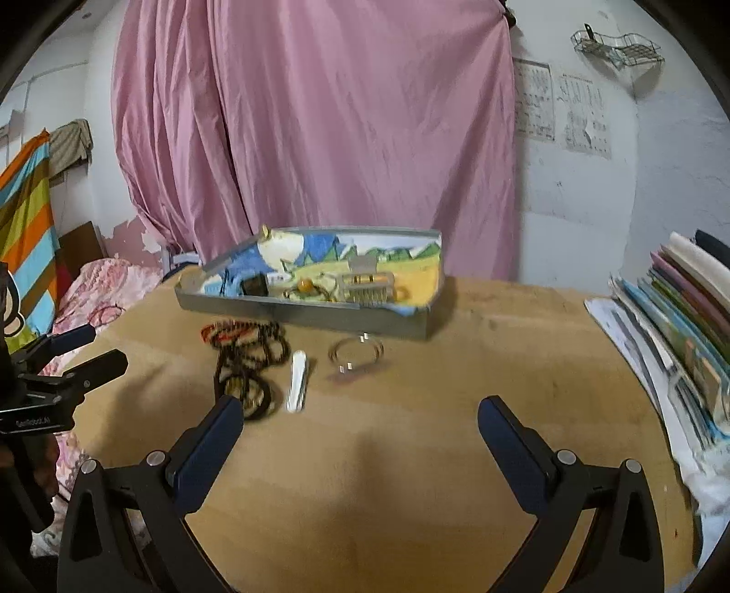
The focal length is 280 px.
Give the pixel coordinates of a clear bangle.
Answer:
(355, 354)

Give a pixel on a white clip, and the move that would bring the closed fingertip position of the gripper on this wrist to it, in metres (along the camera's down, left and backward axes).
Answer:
(297,380), offset (0.015, 0.053, -0.093)

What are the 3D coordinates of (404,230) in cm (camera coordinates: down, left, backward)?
(-14.6, -7.3, -44.9)

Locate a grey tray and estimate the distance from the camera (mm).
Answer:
(319,314), 274 mm

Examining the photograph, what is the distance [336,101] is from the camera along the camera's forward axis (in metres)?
0.69

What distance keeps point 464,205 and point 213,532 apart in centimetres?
89.7

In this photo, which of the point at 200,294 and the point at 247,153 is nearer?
the point at 200,294

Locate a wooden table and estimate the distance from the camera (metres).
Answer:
(410, 456), 0.165 metres

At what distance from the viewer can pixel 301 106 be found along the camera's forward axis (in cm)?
73.1

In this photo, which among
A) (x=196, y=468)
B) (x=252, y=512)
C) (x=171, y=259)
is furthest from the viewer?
(x=171, y=259)

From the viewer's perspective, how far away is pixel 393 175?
2.559 ft

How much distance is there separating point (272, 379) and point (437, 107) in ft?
2.67

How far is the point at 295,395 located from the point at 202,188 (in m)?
0.91

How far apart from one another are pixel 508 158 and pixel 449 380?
2.399 ft

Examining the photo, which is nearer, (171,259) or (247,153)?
(247,153)

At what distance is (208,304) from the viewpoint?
0.32m

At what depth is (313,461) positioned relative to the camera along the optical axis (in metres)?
0.17

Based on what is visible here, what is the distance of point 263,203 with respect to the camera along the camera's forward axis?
88.2cm

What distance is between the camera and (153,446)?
0.551 ft

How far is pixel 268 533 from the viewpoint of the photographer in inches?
4.84

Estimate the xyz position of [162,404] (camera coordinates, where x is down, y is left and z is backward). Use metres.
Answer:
(0.081, 0.186, -0.207)
